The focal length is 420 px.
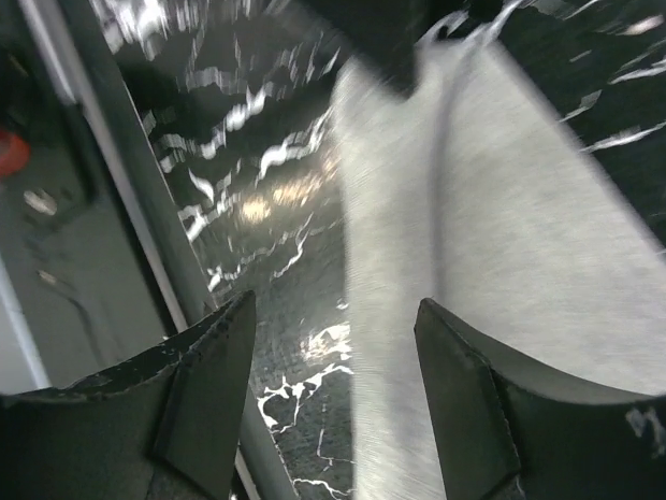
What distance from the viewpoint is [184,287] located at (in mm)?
271

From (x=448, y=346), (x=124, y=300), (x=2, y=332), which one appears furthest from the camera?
(x=2, y=332)

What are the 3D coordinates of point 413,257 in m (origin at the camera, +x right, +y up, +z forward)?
(0.041, -0.004, 0.215)

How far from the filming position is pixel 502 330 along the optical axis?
208 millimetres

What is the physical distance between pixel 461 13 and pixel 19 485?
232 millimetres

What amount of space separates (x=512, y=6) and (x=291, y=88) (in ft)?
0.384

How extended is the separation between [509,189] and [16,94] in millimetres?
312

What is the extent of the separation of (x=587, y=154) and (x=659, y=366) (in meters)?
0.101

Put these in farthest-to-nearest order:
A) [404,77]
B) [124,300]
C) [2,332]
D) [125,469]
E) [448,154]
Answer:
[2,332] → [124,300] → [448,154] → [404,77] → [125,469]

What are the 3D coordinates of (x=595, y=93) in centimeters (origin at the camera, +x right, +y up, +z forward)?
(11.9, 7.1, 18.8)

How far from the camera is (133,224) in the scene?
0.281 metres

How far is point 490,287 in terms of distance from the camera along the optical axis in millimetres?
208

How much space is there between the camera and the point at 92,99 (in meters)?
0.283

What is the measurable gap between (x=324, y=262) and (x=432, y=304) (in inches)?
4.36

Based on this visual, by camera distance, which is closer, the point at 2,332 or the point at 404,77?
the point at 404,77

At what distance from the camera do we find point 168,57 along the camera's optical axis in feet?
0.853

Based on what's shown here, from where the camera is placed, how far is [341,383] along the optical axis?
0.782ft

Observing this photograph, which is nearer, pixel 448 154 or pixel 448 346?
pixel 448 346

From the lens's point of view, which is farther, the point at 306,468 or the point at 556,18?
the point at 306,468

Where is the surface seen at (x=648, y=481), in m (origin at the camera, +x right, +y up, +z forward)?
(0.032, -0.024, 0.042)

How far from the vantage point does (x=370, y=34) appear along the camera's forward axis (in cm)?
16.4

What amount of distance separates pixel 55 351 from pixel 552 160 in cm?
34.4

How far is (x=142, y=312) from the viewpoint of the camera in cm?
27.9
